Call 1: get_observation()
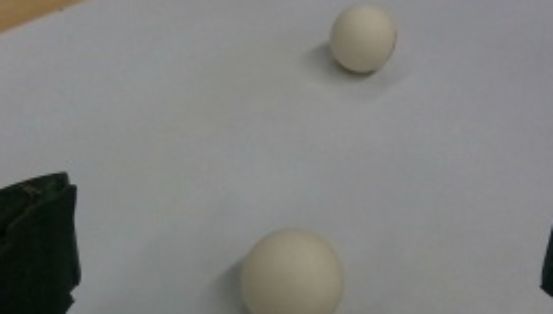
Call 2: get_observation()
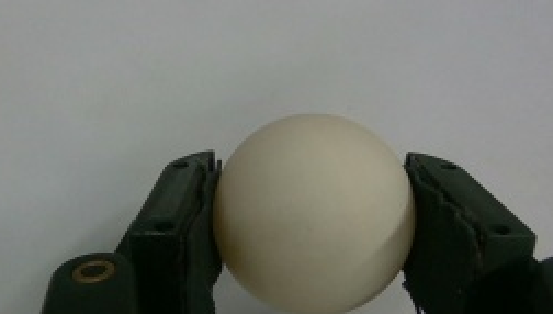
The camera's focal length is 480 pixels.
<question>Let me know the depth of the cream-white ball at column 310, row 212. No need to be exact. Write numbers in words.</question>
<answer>three inches</answer>
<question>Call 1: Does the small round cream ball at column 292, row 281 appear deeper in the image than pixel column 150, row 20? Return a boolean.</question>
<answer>false</answer>
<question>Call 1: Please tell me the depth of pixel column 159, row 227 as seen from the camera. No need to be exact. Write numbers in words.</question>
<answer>nine inches</answer>
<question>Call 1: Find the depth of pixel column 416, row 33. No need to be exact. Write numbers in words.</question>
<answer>thirteen inches</answer>
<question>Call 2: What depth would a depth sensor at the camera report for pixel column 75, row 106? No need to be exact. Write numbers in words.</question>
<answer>six inches</answer>
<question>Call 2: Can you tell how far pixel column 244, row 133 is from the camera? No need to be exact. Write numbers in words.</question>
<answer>seven inches</answer>
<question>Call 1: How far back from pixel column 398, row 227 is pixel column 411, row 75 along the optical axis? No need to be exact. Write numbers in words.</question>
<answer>three inches</answer>
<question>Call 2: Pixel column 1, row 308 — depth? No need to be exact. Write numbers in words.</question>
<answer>five inches</answer>
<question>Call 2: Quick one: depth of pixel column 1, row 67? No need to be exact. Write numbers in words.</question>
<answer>seven inches</answer>
